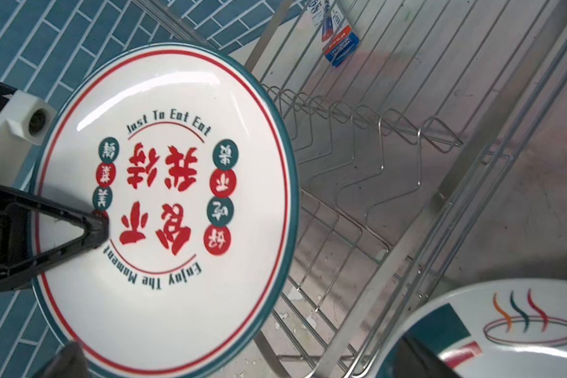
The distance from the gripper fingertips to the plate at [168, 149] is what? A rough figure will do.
15 cm.
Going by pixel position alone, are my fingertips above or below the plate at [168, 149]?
Below.
